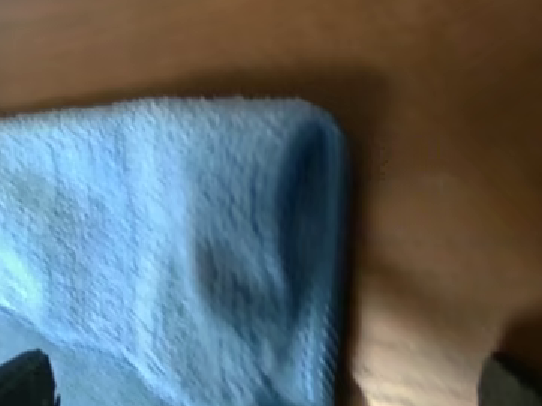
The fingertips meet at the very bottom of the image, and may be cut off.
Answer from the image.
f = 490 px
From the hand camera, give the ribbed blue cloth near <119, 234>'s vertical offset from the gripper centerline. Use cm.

0.3 cm up

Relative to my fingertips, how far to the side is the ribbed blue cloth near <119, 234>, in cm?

4.4 cm left

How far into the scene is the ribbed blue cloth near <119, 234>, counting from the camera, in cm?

14.8 cm

